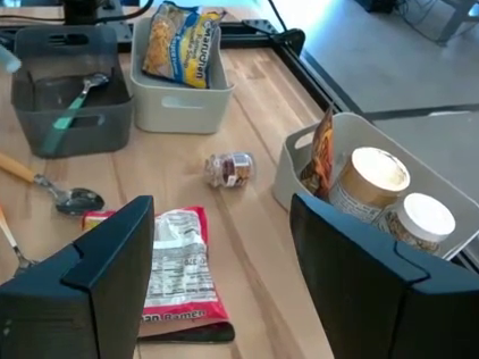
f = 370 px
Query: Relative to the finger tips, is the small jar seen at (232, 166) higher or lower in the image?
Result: higher
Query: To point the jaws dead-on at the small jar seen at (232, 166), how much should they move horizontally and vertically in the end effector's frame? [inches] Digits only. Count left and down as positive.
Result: [-1.3, 4.5]
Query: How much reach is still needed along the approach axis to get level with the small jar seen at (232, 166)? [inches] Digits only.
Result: 12.3
